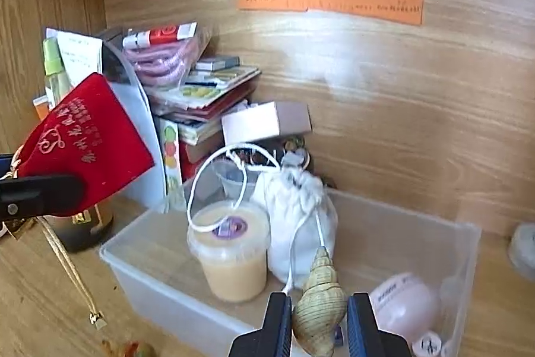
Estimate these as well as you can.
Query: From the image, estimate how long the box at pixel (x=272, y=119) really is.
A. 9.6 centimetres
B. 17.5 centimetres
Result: A. 9.6 centimetres
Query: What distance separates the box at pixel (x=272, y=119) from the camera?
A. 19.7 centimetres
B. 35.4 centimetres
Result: B. 35.4 centimetres
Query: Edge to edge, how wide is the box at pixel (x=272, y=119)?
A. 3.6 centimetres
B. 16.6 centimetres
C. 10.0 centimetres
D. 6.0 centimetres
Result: A. 3.6 centimetres
